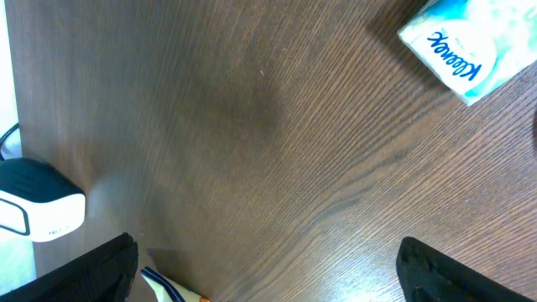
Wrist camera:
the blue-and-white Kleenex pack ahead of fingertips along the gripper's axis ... 6.0 cm
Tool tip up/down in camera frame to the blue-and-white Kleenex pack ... up
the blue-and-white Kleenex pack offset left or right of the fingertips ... right: 9.2 cm
